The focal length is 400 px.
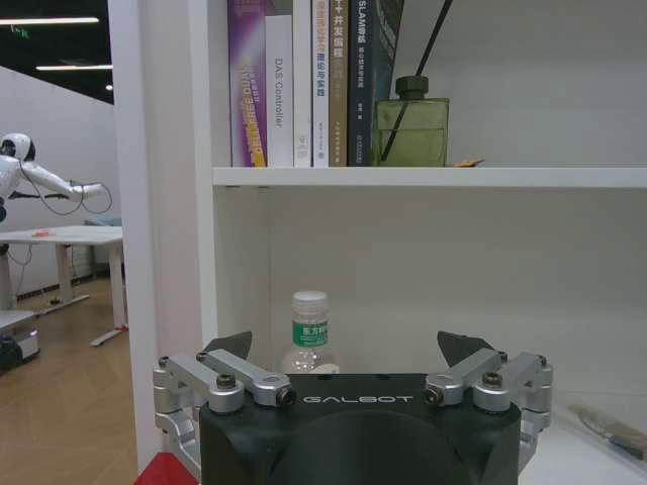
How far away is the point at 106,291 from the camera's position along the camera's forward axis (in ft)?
13.347

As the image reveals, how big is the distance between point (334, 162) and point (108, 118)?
5.107 m

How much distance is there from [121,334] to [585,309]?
302.7 centimetres

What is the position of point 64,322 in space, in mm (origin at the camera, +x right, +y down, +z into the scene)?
(-2095, 601, 3172)

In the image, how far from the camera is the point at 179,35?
642mm

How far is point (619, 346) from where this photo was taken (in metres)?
0.628

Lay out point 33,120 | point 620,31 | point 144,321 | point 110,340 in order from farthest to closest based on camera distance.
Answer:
point 33,120, point 110,340, point 144,321, point 620,31

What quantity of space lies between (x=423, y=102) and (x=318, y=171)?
184 millimetres

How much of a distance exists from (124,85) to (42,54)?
213.28 inches

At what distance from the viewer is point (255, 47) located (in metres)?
0.447

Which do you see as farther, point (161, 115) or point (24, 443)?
point (24, 443)

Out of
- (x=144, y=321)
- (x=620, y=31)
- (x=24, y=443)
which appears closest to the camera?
(x=620, y=31)

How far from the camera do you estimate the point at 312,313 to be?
45.2 centimetres

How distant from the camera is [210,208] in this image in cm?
41.7

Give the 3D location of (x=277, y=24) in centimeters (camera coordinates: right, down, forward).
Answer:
(-5.3, -24.9, 44.0)

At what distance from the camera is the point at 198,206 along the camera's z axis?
418mm

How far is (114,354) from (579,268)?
273.1 centimetres

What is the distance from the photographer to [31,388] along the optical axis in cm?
215.2

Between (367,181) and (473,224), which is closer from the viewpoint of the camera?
(367,181)

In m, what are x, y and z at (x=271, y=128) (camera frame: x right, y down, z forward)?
(-0.061, -0.137, 0.457)

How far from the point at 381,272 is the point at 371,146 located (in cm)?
25.3

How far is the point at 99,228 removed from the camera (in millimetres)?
3495

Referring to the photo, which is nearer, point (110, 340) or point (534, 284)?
point (534, 284)
